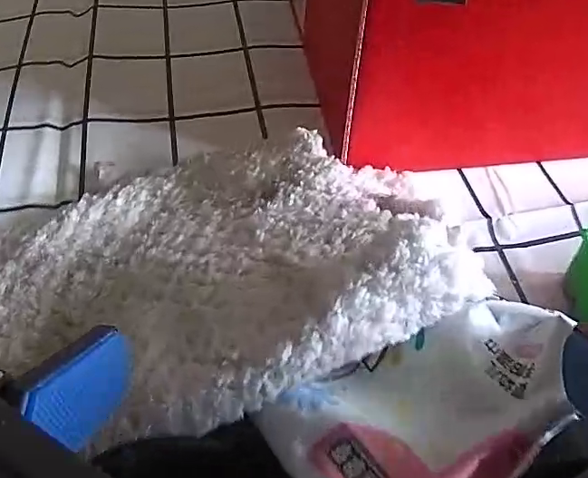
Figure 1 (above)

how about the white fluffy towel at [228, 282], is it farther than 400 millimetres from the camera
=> nope
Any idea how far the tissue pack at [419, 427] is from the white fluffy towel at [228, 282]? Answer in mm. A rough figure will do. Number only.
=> 69
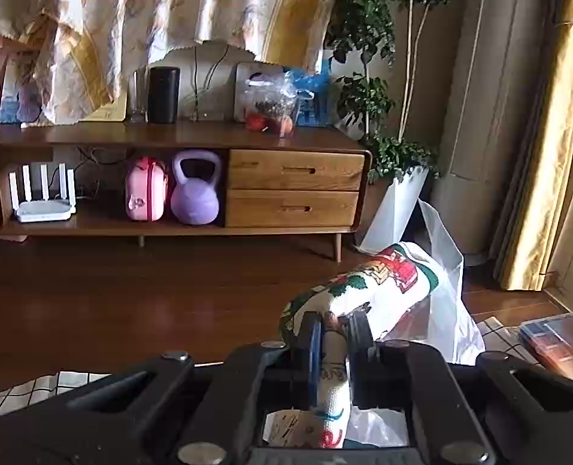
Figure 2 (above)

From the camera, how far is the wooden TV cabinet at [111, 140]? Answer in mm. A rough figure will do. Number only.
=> 1450
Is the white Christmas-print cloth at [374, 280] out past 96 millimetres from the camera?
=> yep
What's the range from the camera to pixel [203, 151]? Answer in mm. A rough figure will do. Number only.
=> 1545
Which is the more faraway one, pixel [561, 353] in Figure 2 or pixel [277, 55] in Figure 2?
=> pixel [277, 55] in Figure 2
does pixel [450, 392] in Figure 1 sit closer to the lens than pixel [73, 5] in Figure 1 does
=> yep
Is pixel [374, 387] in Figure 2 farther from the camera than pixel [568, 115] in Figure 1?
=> nope
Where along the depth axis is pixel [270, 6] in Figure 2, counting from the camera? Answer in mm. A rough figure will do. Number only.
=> 1544
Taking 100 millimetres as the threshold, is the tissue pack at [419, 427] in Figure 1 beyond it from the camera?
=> yep
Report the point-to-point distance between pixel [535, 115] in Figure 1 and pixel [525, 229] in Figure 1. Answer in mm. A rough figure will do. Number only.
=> 47
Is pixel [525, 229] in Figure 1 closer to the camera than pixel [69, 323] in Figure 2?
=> yep
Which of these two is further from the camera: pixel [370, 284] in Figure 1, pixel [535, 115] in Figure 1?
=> pixel [535, 115] in Figure 1
